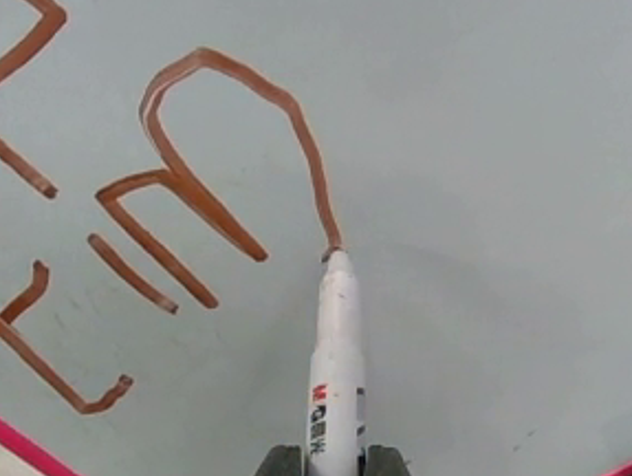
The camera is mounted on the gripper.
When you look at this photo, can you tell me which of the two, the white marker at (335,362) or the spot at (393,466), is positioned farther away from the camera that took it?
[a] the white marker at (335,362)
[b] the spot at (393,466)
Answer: a
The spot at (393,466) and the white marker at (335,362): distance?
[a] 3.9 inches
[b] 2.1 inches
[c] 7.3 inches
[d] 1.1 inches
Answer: d
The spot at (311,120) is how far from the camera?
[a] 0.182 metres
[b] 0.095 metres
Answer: a
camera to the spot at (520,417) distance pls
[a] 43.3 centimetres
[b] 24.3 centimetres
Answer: b
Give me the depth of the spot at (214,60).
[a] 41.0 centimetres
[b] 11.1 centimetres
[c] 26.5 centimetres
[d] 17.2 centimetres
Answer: d
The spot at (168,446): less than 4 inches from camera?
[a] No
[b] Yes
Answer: a
